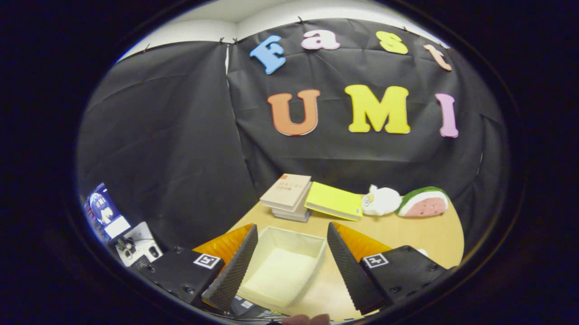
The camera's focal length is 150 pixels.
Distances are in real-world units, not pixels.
[INFO] spatial distance the spot at (384, 124) to the spot at (303, 221): 68.8cm.
[INFO] the white plush toy depth: 52.9cm.
[INFO] distance from camera to the spot at (229, 79): 78.4cm.
